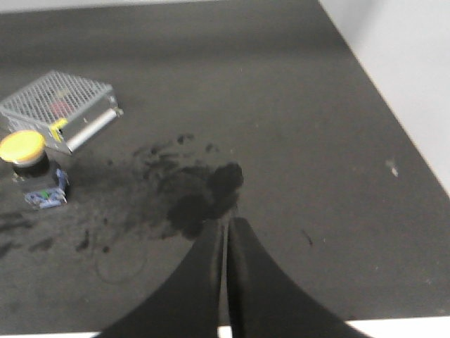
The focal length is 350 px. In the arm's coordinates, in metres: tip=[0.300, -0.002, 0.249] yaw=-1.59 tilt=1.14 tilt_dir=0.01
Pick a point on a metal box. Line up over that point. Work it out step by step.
Metal box: at (63, 105)
Spot straight below the gripper: below the picture
Offset right in the picture ≈ -0.207 m
Offset up in the picture ≈ 0.285 m
Picture right, in the arm's axes = (cos(yaw), sin(yaw)) = (cos(-1.59), sin(-1.59)) = (-0.019, -1.000)
Picture up, in the arm's axes = (-sin(yaw), cos(yaw)) = (1.000, -0.019)
Move = offset right × picture right + offset up × picture up = -0.207 × (-0.019, -1.000) + 0.285 × (1.000, -0.019) = (0.289, 0.202) m
Goal = tip + move = (0.300, -0.002) + (0.289, 0.202) = (0.589, 0.200) m
Distance to move = √(0.289² + 0.202²) = 0.353 m
Lined up before moving (within 0.02 m)? 0.353 ≥ 0.02, so no
